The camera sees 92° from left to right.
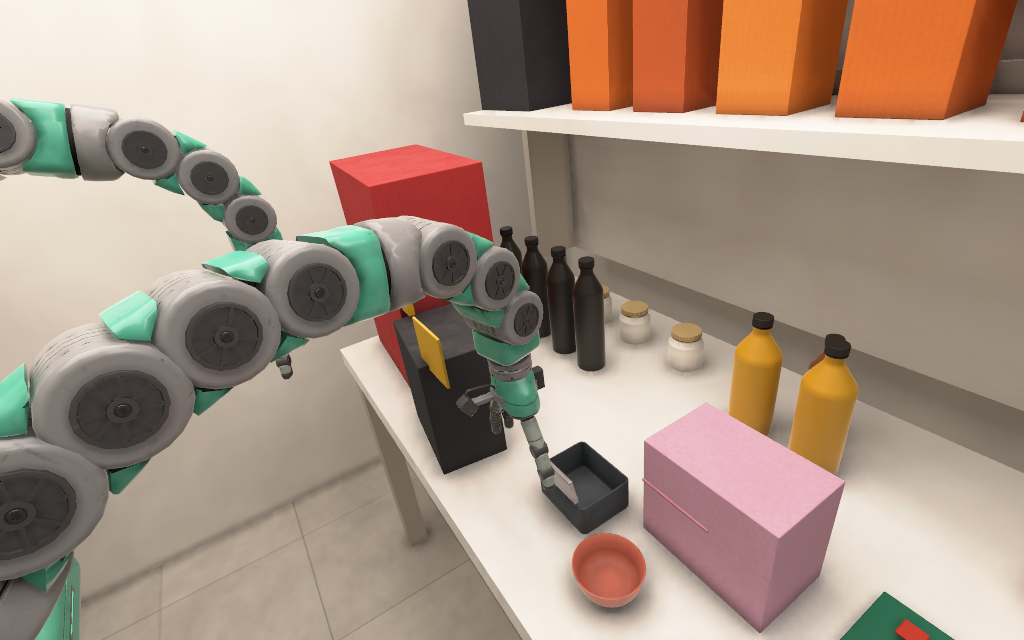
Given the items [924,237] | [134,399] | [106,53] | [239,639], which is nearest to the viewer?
[134,399]

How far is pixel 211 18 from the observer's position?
1.31 m

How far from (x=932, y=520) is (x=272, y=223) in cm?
107.4

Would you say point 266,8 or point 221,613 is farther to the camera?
point 221,613

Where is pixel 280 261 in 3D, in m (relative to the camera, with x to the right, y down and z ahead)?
(-0.181, -0.046, 0.386)

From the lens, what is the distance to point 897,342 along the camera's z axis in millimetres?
1001

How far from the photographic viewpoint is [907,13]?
0.60m

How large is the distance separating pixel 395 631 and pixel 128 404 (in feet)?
4.62

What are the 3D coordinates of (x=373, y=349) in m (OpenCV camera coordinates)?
(-0.384, 0.082, 1.373)

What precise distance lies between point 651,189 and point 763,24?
0.68 meters

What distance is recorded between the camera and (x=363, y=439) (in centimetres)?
201.0

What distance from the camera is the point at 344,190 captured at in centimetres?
110.9

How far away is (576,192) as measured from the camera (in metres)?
1.72

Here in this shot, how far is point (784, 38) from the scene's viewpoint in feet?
2.38

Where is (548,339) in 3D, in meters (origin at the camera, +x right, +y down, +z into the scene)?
(0.097, 0.052, 1.308)

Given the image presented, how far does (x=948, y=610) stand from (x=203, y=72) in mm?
1867

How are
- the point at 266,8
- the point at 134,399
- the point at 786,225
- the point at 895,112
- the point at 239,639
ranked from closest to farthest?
the point at 134,399 < the point at 895,112 < the point at 786,225 < the point at 266,8 < the point at 239,639

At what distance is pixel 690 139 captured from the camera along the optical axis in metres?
0.80

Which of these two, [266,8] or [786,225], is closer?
[786,225]

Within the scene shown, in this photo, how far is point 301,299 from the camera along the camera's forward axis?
398mm

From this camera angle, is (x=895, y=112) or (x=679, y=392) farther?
(x=679, y=392)

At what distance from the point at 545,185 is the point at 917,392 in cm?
116.9

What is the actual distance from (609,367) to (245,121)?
4.061 ft
